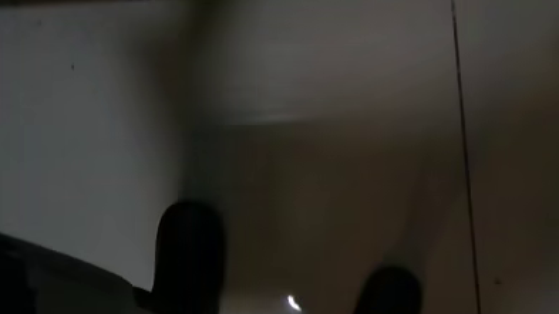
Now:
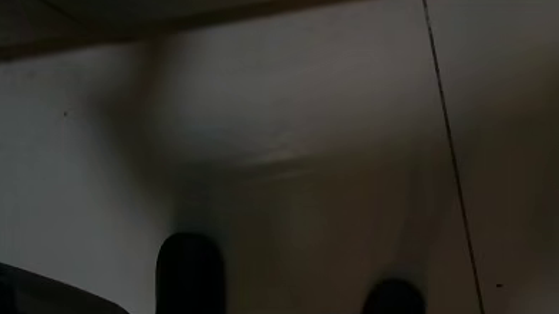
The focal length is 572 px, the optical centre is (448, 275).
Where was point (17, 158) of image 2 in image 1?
[21, 109]
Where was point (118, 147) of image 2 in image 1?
[126, 107]
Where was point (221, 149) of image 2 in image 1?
[231, 120]
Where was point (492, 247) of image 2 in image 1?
[495, 244]
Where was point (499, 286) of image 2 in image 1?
[498, 283]
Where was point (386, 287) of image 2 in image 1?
[386, 274]
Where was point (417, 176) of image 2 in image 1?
[427, 166]
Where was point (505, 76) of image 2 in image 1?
[525, 73]
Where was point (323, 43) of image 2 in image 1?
[344, 21]
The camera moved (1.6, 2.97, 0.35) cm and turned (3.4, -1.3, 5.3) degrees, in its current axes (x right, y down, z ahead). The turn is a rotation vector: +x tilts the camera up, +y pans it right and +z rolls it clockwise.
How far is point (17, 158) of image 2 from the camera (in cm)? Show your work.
In image 1: (21, 109)
Lens distortion: small
Corrected for the turn = (21, 109) rotated by (-3.4, 1.3, -5.3) degrees = (35, 186)
Disparity in y = 186 − 158 = 28 px
Pixels from centre = 186 − 275 = -89 px
Depth = (focal length × move down − pixels from centre × move ahead) / disparity = (572 × 2.97 − (-89) × 0.35) / 28 = (1698.84 − (-31.15)) / 28 = 1729.99 / 28 = 61.8 cm
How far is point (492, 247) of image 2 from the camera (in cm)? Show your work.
In image 1: (495, 244)
Lens distortion: small
Corrected for the turn = (495, 244) rotated by (-3.4, 1.3, -5.3) degrees = (506, 273)
Disparity in y = 273 − 247 = 26 px
Pixels from centre = 273 − 275 = -2 px
Depth = (focal length × move down − pixels from centre × move ahead) / disparity = (572 × 2.97 − (-2) × 0.35) / 26 = (1698.84 − (-0.7)) / 26 = 1699.54 / 26 = 65.4 cm
